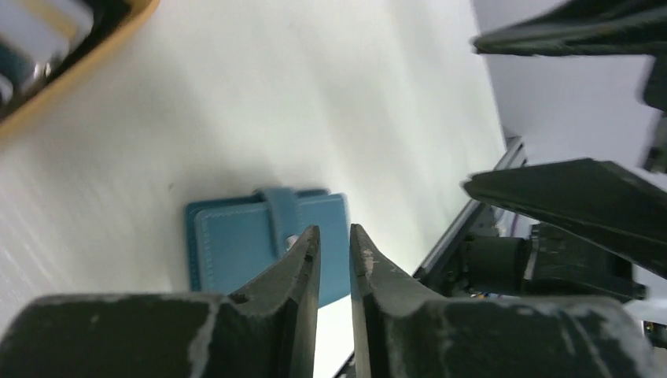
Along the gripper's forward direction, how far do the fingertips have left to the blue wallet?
0.017 m

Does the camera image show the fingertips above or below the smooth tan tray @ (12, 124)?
Below

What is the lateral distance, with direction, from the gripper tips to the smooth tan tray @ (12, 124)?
0.098 m to the left

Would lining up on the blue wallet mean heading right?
No

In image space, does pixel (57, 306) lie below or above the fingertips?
Below

